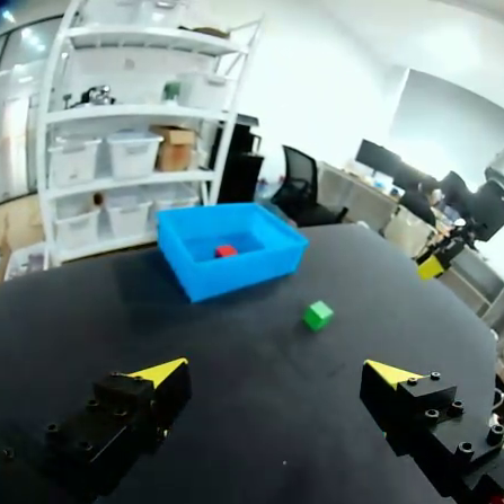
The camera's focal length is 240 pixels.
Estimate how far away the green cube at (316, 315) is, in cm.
37.7
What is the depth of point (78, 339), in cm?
21.2
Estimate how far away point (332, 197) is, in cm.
287.5
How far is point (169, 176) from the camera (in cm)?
120.3
